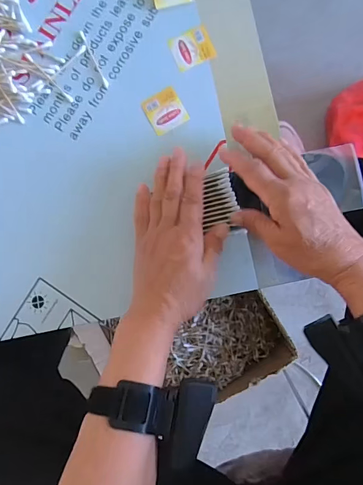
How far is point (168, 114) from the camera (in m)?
0.40
